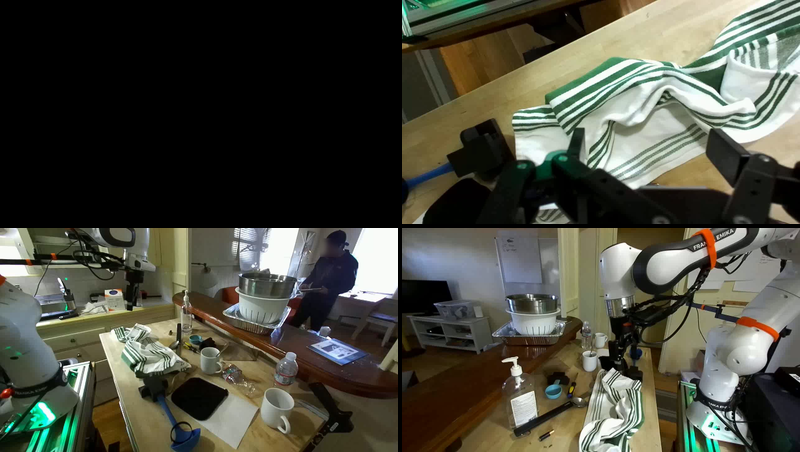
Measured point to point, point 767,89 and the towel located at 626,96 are 20.1 centimetres apart.
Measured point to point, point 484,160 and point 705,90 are 36.3 centimetres apart.
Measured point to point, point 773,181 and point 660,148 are 31.5 centimetres apart.
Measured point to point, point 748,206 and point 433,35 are 54.3 centimetres apart.
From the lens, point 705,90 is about 34.4 centimetres away.
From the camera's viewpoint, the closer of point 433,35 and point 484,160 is point 484,160.
